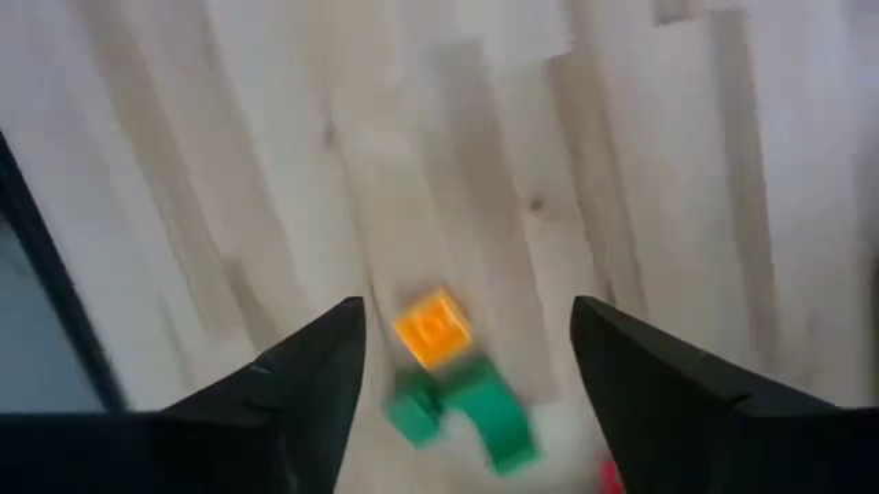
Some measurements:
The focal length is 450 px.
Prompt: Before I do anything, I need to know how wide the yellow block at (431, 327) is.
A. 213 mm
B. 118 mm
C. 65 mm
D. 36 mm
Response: D

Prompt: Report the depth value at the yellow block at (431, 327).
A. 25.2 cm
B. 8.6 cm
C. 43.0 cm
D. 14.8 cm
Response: A

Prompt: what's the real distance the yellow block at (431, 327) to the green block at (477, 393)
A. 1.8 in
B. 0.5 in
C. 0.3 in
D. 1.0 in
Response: A

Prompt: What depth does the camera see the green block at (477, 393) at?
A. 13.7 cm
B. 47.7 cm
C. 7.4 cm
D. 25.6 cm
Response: D

